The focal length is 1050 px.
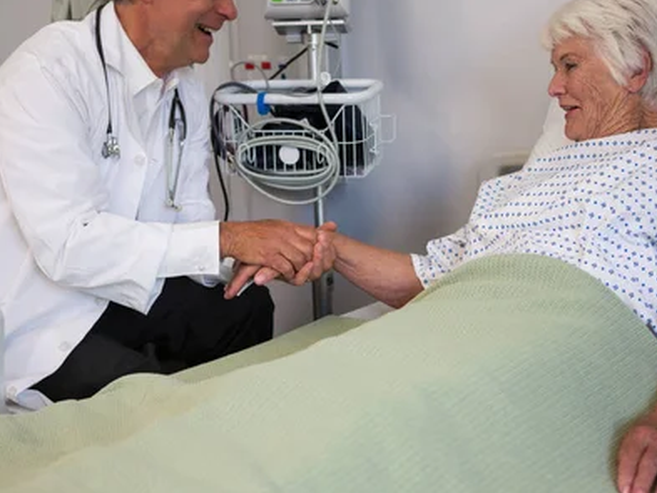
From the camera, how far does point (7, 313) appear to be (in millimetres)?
1974

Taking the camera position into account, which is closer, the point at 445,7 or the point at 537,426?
the point at 537,426

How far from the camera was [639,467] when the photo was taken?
1437 millimetres

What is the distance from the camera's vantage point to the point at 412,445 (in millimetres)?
1353

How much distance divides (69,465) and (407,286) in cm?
101

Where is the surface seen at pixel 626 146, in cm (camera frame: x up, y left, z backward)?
(18, -55, -191)

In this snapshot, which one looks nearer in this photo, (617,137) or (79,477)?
(79,477)

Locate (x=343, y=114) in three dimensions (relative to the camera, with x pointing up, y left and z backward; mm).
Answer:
(296, -34, -2356)

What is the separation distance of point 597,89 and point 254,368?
922 millimetres

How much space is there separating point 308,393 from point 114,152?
0.88 meters

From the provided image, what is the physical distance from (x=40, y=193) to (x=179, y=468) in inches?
32.1

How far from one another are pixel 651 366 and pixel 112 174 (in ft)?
3.61

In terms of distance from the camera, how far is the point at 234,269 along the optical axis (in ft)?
7.15

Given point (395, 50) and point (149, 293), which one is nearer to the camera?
point (149, 293)

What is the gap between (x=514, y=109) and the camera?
2742mm

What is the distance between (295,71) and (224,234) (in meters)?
1.11

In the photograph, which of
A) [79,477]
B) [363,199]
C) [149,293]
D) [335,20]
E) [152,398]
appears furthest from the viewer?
[363,199]

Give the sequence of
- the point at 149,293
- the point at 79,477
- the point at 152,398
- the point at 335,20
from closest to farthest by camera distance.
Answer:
the point at 79,477
the point at 152,398
the point at 149,293
the point at 335,20

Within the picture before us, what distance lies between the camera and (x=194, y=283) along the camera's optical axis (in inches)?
91.2

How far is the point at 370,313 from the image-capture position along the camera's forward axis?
7.60ft

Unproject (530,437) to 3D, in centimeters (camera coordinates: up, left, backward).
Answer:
(-26, -28, -144)

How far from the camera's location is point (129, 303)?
204 cm

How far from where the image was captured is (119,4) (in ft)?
7.16
